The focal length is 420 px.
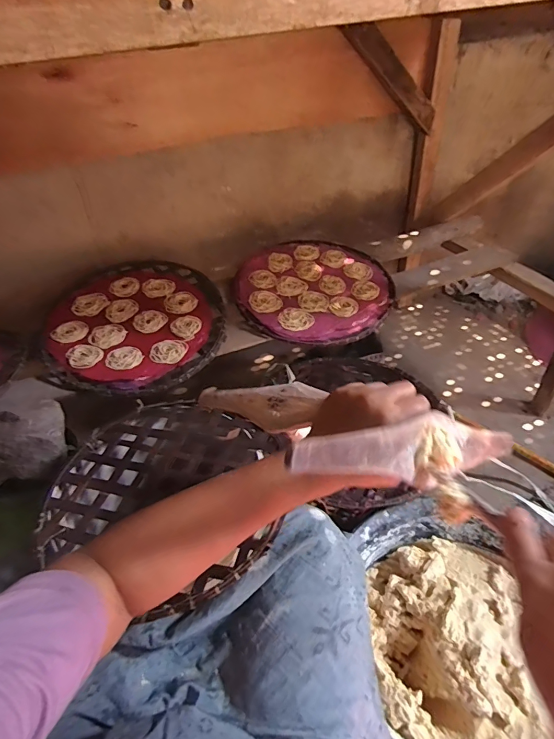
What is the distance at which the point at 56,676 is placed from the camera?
0.855 ft

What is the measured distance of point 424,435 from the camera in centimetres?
35.8

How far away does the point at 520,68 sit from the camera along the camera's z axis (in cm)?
127.6

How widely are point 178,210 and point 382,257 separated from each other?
23.02 inches

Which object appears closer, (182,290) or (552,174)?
(182,290)

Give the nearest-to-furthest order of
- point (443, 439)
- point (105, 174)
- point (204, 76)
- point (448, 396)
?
1. point (443, 439)
2. point (204, 76)
3. point (105, 174)
4. point (448, 396)

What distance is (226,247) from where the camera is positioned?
4.251 feet

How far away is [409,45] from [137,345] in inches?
39.83

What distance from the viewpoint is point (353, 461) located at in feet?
0.998

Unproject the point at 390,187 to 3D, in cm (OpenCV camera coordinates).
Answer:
(36.1, -58.1, 133.6)

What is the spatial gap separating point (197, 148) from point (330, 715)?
45.37 inches

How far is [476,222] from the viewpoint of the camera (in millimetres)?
1248

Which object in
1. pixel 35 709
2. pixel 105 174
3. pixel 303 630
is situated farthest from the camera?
pixel 105 174

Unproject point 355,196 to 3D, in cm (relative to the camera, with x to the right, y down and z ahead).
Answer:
(24.6, -54.4, 132.0)

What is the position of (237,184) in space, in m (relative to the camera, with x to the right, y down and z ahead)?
(-0.113, -0.524, 1.188)

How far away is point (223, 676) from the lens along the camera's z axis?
52.5 cm

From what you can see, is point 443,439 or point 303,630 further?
point 303,630

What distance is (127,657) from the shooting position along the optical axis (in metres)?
0.535

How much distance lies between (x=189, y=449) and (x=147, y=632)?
0.247 meters

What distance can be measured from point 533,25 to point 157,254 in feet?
4.093

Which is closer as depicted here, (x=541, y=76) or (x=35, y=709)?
(x=35, y=709)

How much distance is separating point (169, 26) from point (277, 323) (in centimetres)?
62.9

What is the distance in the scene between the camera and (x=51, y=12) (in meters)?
0.322
